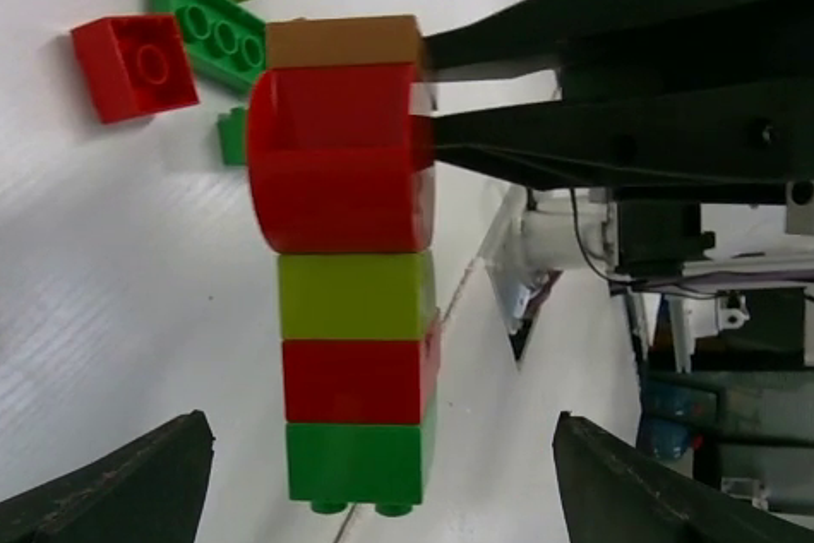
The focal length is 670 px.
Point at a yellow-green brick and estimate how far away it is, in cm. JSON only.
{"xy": [362, 295], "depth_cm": 14.7}
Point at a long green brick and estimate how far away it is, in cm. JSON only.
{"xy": [343, 466], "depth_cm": 15.5}
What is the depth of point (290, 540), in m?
0.33
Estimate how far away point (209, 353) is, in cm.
28.5
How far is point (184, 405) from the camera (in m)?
0.27
